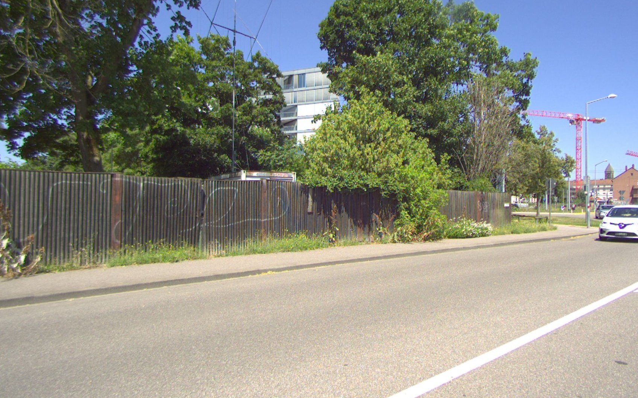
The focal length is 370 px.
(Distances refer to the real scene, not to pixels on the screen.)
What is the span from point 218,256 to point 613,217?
1741 centimetres

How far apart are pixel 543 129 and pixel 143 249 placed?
3888cm

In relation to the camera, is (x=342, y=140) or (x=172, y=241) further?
(x=342, y=140)

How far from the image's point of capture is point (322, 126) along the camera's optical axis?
54.9 feet

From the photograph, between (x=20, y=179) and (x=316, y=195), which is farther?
(x=316, y=195)

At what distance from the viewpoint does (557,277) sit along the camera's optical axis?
7.51 meters

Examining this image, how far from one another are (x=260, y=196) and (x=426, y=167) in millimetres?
9424

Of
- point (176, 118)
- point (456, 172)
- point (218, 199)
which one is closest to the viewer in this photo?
point (218, 199)

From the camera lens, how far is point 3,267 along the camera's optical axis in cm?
723

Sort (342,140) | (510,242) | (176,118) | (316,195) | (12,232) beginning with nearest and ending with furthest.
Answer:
(12,232)
(316,195)
(510,242)
(342,140)
(176,118)

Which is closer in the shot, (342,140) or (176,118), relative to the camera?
(342,140)

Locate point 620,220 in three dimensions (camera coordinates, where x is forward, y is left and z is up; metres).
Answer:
(16.58, -13.18, -0.91)

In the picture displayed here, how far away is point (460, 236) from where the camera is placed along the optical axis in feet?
49.6

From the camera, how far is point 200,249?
9728mm

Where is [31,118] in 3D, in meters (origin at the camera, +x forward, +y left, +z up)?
(15.91, 12.60, 3.37)

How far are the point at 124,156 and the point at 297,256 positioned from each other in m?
44.6

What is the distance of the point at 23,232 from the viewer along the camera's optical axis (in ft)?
24.8

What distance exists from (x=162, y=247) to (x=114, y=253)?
3.43 feet

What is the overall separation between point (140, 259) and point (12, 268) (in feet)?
7.70

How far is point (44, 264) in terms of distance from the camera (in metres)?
7.59

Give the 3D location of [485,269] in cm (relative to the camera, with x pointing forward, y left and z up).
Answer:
(854, -378, -153)

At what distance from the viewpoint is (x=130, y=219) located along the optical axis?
347 inches

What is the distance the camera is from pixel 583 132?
31.1 metres
